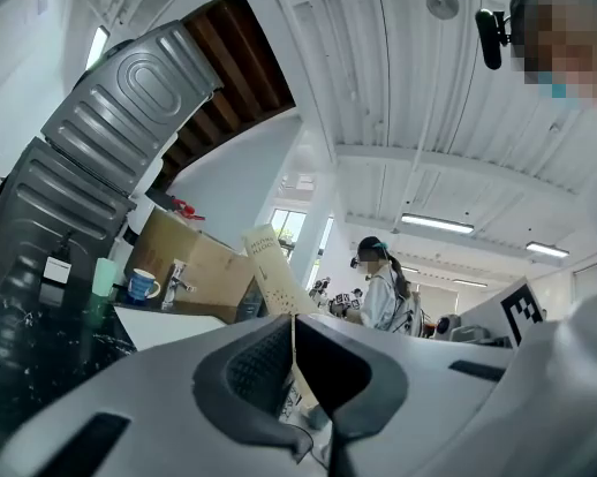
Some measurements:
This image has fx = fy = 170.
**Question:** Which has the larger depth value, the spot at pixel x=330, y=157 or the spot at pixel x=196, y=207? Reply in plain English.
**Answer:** Between the spot at pixel x=330, y=157 and the spot at pixel x=196, y=207, the one lying at greater depth is the spot at pixel x=330, y=157.

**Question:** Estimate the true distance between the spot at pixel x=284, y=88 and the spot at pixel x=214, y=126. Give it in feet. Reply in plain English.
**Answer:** Taking depth into account, the spot at pixel x=284, y=88 and the spot at pixel x=214, y=126 are 2.8 feet apart.

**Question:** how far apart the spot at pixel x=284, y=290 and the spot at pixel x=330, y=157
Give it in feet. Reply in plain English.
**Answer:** Straight-line distance, the spot at pixel x=284, y=290 to the spot at pixel x=330, y=157: 6.9 feet.

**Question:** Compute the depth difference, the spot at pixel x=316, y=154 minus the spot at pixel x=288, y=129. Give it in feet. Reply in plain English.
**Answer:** The spot at pixel x=316, y=154 is more remote from the camera than the spot at pixel x=288, y=129 by 1.3 feet.

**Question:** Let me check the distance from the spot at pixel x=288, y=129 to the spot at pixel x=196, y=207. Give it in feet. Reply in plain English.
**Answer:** Measured point to point, the spot at pixel x=288, y=129 and the spot at pixel x=196, y=207 are 4.1 feet apart.

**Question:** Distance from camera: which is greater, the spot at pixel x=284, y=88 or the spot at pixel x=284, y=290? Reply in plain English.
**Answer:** Between the spot at pixel x=284, y=290 and the spot at pixel x=284, y=88, the one that lies farther from the camera is the spot at pixel x=284, y=88.

